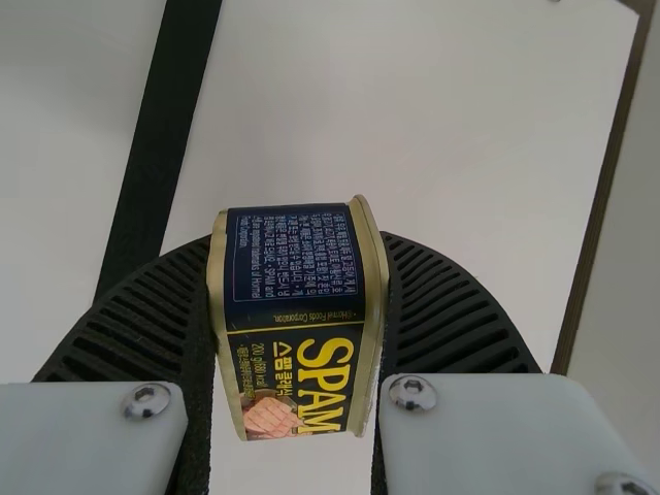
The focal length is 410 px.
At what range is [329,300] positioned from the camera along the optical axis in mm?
99

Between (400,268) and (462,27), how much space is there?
0.203 metres

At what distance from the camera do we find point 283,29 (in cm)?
20.6

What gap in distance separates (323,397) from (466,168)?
18.6 cm

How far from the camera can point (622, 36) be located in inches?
11.26

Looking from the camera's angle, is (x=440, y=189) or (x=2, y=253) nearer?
(x=2, y=253)

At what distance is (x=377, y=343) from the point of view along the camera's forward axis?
0.107 metres

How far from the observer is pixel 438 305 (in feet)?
0.298

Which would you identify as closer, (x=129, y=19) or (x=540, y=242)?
(x=129, y=19)

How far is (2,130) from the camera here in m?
0.174

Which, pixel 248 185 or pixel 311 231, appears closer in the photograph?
pixel 311 231

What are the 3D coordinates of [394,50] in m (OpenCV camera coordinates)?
(0.036, -0.112, 0.228)

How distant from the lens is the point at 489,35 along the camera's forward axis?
0.249 meters

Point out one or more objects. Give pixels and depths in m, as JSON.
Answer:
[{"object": "can", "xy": [294, 272], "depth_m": 0.102}, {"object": "black strip", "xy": [166, 135], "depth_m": 0.194}]

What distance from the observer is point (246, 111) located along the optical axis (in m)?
0.205

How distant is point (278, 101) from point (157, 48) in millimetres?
61

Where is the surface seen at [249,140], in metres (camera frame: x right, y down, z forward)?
(-0.042, -0.054, 0.207)

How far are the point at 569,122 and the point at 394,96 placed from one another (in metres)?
0.138
